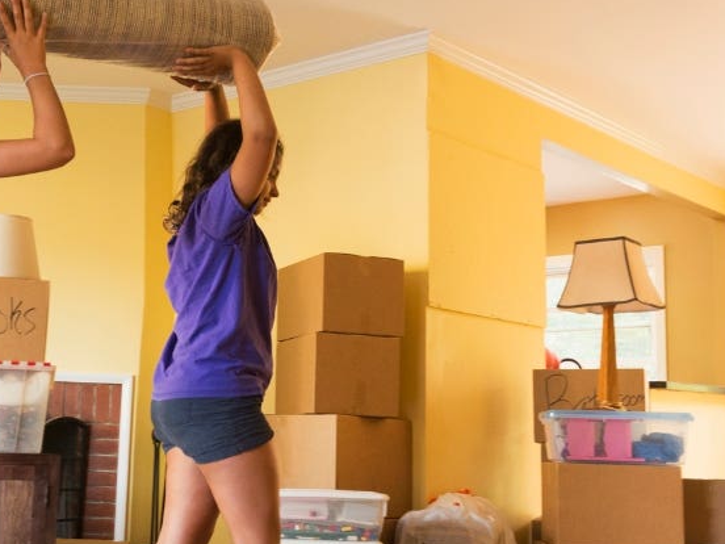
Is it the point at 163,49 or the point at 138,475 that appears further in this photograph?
the point at 138,475

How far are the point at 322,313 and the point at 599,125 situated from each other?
2266mm

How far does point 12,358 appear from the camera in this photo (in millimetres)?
3299

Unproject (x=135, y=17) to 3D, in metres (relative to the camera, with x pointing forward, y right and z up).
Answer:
(1.72, -0.36, 0.40)

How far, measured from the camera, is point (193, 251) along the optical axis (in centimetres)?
189

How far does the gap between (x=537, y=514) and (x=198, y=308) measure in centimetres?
296

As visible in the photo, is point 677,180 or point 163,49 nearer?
point 163,49

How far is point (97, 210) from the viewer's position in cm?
461

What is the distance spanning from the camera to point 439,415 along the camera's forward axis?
161 inches

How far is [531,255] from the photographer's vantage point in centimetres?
468

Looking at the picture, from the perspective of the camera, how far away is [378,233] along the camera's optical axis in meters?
4.24

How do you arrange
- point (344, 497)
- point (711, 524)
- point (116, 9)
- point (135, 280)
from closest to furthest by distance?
point (116, 9) → point (344, 497) → point (711, 524) → point (135, 280)

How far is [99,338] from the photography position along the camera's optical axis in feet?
14.8

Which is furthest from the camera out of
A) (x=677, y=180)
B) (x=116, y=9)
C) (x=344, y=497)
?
(x=677, y=180)

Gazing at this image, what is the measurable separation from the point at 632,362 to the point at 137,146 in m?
3.39

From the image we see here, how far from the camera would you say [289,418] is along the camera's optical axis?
3.70 m

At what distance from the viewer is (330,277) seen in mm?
3697

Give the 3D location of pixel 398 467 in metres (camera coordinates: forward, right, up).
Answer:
(3.81, 0.12, -0.67)

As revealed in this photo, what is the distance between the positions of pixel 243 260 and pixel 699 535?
2556 millimetres

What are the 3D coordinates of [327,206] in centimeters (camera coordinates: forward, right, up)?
(439, -14, 26)

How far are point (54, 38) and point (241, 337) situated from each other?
22.3 inches

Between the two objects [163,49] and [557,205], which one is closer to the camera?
[163,49]

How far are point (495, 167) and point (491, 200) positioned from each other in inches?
5.9
